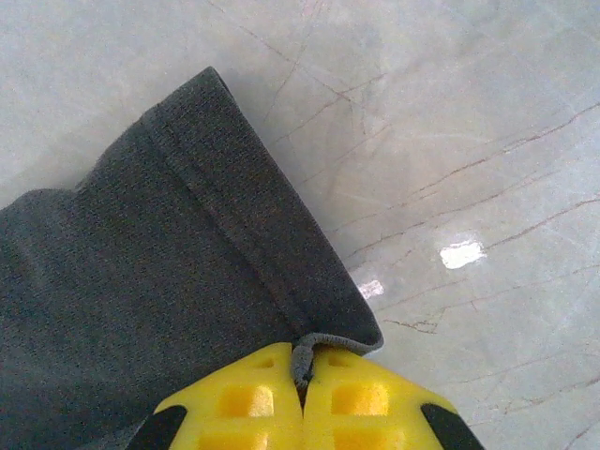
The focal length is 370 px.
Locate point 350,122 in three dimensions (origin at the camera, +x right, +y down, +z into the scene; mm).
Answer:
(15, -28, 98)

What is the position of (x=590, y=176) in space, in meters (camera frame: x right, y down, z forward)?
(0.081, -0.014, 0.100)

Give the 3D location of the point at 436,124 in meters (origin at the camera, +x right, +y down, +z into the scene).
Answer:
(0.037, -0.027, 0.097)

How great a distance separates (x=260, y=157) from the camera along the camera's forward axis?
0.09 m

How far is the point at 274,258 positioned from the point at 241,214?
0.051 feet

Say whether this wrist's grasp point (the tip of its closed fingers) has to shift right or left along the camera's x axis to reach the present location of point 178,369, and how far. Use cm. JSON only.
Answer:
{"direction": "left", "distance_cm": 3.8}

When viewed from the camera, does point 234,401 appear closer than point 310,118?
Yes

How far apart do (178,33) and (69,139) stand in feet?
0.14

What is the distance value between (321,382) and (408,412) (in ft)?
0.06

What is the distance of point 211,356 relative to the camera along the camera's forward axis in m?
0.11

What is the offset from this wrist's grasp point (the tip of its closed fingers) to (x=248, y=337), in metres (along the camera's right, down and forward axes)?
(-0.016, -0.002, 0.018)

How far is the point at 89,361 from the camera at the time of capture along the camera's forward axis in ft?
0.38

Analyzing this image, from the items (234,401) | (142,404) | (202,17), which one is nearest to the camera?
(234,401)

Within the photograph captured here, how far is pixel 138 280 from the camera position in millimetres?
105

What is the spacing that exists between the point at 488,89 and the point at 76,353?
0.463ft

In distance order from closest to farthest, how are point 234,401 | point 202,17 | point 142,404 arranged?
point 234,401 → point 202,17 → point 142,404

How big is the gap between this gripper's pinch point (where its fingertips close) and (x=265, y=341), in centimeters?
2.1

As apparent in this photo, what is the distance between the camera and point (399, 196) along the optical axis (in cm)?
10.5

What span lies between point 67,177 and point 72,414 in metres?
0.08

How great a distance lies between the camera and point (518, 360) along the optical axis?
0.407ft

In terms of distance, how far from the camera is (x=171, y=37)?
9.3 cm

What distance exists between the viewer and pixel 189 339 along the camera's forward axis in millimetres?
111

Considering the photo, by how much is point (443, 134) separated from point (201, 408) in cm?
8.6

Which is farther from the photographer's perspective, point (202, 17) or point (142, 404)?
point (142, 404)

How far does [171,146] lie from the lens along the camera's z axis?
9.2 cm

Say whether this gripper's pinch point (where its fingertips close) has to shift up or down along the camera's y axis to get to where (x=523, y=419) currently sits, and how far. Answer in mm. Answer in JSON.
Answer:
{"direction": "down", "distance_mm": 36}
